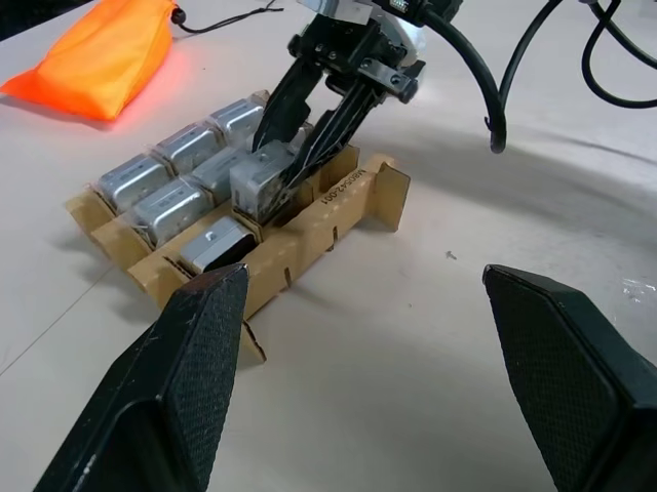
Input: Need the closer of the spot at pixel (189, 134) and the spot at pixel (401, 47) to the camera.
Output: The spot at pixel (401, 47)
Input: Can you estimate how far the spot at pixel (597, 235) is from the spot at pixel (609, 354)?
Output: 275 millimeters
Input: Would you say the spot at pixel (530, 188) lies more than 480 millimeters from where the camera is?
Output: No
Input: which one is more distant the spot at pixel (609, 354) or the spot at pixel (597, 235)
Output: The spot at pixel (597, 235)
